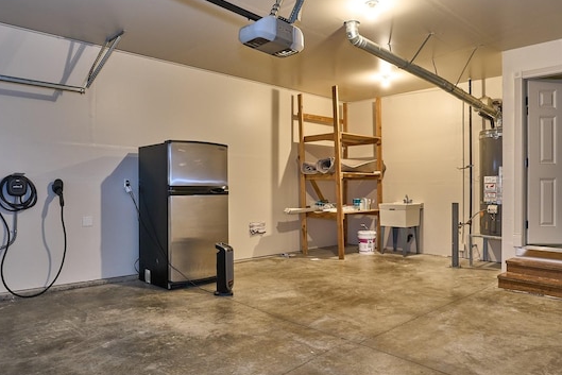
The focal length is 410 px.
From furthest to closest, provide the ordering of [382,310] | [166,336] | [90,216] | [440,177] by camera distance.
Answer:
[440,177]
[90,216]
[382,310]
[166,336]

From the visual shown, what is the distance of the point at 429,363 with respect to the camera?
8.78ft

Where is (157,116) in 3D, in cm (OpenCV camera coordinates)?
(-158, -91, 518)

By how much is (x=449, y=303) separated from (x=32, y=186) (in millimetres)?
4322

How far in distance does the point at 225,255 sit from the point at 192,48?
8.04 feet

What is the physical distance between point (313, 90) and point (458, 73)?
87.7 inches

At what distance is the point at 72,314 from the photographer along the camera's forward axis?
139 inches

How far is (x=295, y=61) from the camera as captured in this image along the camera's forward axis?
5346mm

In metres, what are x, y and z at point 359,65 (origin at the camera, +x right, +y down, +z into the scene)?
(1.05, -1.65, 5.59)

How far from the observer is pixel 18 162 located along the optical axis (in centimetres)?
408

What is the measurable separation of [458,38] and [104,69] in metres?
4.02

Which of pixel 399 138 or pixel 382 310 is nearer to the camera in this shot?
pixel 382 310

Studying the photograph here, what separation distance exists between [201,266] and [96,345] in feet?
6.01

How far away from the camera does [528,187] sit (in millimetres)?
5077

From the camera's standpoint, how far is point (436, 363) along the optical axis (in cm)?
268

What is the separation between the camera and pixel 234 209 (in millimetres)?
6076

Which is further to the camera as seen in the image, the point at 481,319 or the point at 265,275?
the point at 265,275

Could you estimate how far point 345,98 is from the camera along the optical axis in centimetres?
759

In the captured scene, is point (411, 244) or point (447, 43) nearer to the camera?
point (447, 43)

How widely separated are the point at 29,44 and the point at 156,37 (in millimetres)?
1305

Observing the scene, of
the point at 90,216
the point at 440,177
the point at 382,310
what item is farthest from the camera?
the point at 440,177

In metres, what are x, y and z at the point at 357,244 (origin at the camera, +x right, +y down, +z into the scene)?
(1.42, 1.07, 7.79)

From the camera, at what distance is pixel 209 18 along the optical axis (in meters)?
3.95
